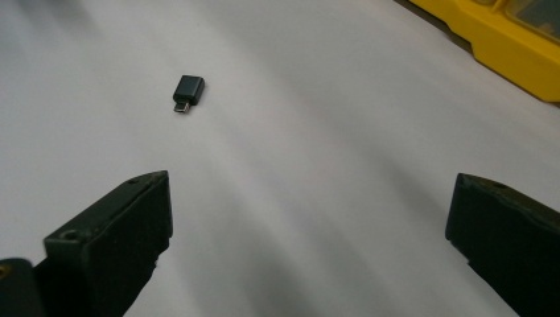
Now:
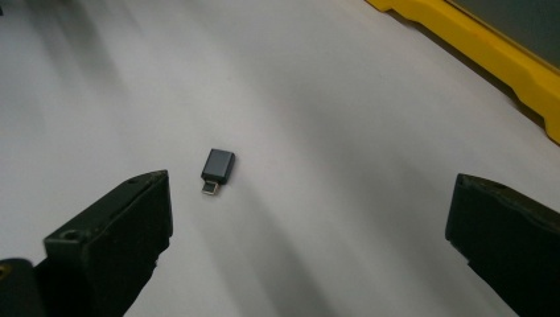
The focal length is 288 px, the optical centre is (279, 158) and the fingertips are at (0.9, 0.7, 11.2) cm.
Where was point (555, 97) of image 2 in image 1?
[476, 20]
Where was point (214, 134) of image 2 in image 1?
[185, 66]
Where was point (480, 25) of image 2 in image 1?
out of view
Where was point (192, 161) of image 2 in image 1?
[164, 89]
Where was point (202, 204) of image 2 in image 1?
[174, 121]
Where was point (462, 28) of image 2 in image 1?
out of view
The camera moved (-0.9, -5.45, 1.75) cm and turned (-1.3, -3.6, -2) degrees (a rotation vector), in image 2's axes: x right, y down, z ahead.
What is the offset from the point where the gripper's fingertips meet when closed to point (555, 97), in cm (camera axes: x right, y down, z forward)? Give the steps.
Same point in image 1: (476, 20)
Lens distortion: small
With the camera's turn undone = (476, 20) rotated by (1.3, 3.6, 2) degrees = (511, 13)
Parallax in y = 13 - 97 = -84 px
Pixels from centre = 13 - 158 = -145 px
Depth = (focal length × move down - pixels from centre × move ahead) / parallax = (288 × (-5.45) - (-145) × 1.75) / (-84) = (-1569.6 - (-253.75)) / (-84) = -1315.85 / (-84) = 15.7 cm
Right of the camera ≈ 15.2 cm
Down from the camera ≈ -3.4 cm
From the fingertips = (right, down, depth) - fingertips = (15.2, -3.4, 15.7) - (0.9, 0.7, 11.2) = (14.3, -4.1, 4.5) cm
Would the fingertips close on that exact spot? no
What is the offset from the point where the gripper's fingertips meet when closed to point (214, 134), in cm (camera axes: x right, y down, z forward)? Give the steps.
Same point in image 1: (185, 66)
Lens distortion: small
With the camera's turn undone = (185, 66) rotated by (1.3, 3.6, 2) degrees = (207, 58)
Parallax in y = 58 - 134 = -76 px
Pixels from centre = 58 - 158 = -100 px
Depth = (focal length × move down - pixels from centre × move ahead) / parallax = (288 × (-5.45) - (-100) × 1.75) / (-76) = (-1569.6 - (-175)) / (-76) = -1394.6 / (-76) = 18.3 cm
Right of the camera = (x - centre x) × depth / focal length = (214 - 279) × 18.3 / 288 = -4.1 cm
Down from the camera = (y - centre y) × depth / focal length = (134 - 158) × 18.3 / 288 = -1.5 cm
From the fingertips = (right, down, depth) - fingertips = (-4.1, -1.5, 18.3) - (0.9, 0.7, 11.2) = (-5.0, -2.2, 7.1) cm
Would the fingertips close on that exact spot? no
